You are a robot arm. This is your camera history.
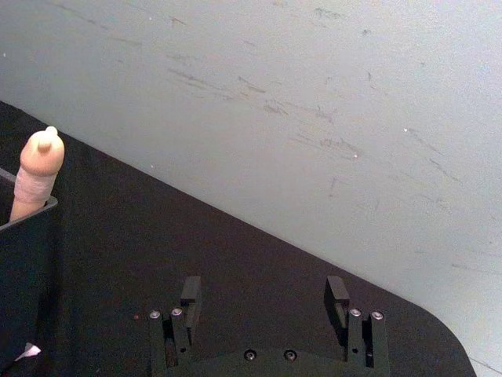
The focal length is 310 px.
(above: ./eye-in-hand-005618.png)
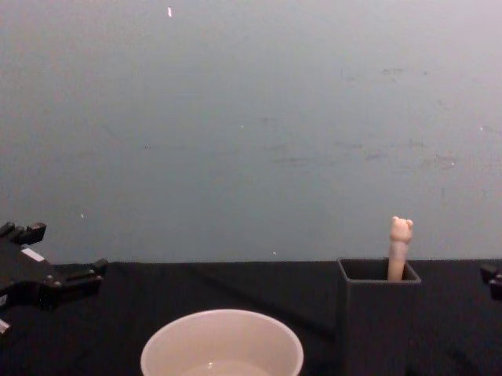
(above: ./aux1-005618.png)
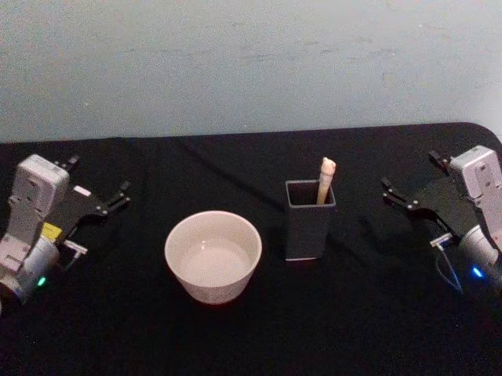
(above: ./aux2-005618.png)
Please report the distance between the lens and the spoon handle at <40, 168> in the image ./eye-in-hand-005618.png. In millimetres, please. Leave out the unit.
143
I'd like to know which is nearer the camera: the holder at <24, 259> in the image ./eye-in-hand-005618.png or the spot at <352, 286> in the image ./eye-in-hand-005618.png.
holder at <24, 259> in the image ./eye-in-hand-005618.png
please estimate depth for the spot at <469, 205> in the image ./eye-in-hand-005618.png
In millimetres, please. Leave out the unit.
369
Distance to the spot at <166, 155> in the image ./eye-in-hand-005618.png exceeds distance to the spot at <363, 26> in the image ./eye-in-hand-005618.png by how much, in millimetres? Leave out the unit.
124
